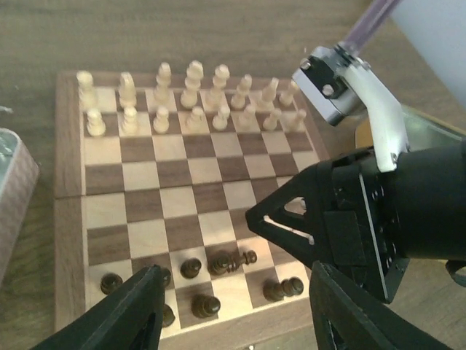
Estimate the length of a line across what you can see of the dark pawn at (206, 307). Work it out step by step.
True size ≈ 1.5 cm
Opposite edges: (206, 295), (206, 317)
Size in pixels = 317 - 295 = 22 px
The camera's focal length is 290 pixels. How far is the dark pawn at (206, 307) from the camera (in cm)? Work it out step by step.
Depth = focal length · true size / size in pixels = 290 · 1.5 / 22 = 19.8 cm
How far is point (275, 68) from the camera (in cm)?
43.3
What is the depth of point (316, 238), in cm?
16.0
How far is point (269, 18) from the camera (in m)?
0.490
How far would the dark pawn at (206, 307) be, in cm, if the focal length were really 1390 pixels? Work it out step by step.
Depth = focal length · true size / size in pixels = 1390 · 1.5 / 22 = 94.8 cm
